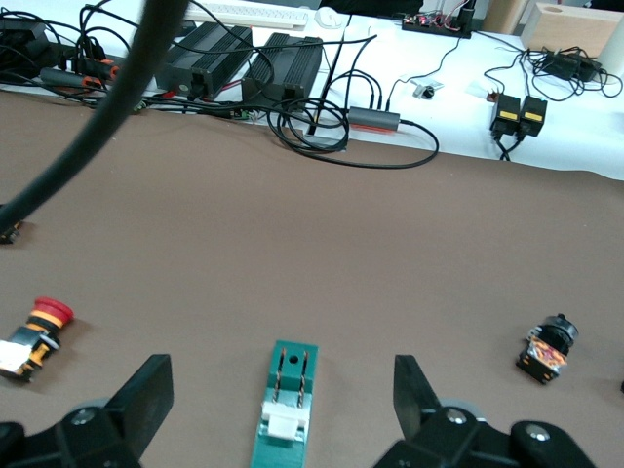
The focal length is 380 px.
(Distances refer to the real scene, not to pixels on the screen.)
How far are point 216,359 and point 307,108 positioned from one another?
1.624 ft

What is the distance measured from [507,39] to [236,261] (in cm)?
109.4

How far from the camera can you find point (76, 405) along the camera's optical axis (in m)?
0.35

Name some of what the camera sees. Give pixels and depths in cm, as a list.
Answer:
- load switch (285,404): 32.8 cm

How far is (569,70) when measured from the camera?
0.91m

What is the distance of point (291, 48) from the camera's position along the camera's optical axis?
796 millimetres

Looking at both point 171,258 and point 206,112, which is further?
point 206,112

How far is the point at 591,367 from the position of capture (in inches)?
15.93

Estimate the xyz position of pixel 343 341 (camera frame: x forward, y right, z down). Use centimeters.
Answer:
(40.8, 3.1, 11.1)

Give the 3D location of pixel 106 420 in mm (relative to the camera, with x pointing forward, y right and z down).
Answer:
(107, -59, 52)

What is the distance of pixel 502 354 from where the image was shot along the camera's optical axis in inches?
16.08

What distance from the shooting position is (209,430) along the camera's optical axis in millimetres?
341

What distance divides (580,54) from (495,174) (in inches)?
22.92

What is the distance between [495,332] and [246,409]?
285mm

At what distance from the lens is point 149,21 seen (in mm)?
75

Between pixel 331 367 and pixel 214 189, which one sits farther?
pixel 214 189

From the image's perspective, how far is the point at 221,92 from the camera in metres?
0.77

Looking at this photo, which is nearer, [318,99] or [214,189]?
[214,189]
